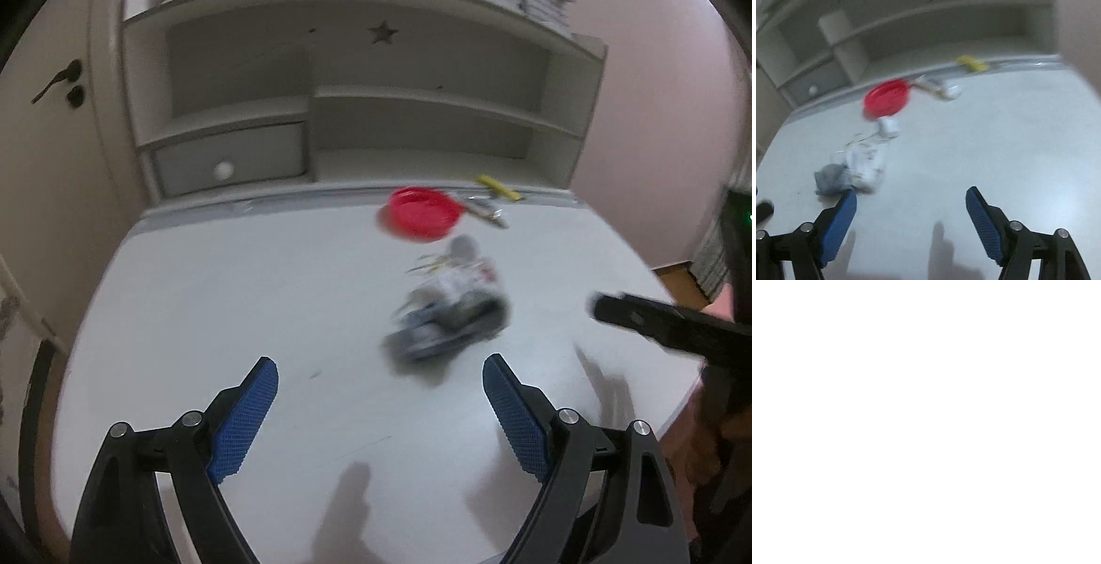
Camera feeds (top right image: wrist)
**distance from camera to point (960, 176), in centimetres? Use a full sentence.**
From the viewpoint of this photo, point (960, 176) is 18.3 cm away.

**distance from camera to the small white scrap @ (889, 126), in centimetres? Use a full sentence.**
From the viewpoint of this photo, the small white scrap @ (889, 126) is 24.5 cm away.

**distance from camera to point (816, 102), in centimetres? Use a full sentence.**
From the viewpoint of this photo, point (816, 102) is 40.0 cm away.

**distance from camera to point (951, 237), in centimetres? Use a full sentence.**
From the viewpoint of this photo, point (951, 237) is 14.5 cm away.

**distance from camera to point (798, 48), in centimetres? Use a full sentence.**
From the viewpoint of this photo, point (798, 48) is 41.5 cm away.

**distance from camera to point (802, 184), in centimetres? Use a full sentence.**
From the viewpoint of this photo, point (802, 184) is 22.9 cm away.

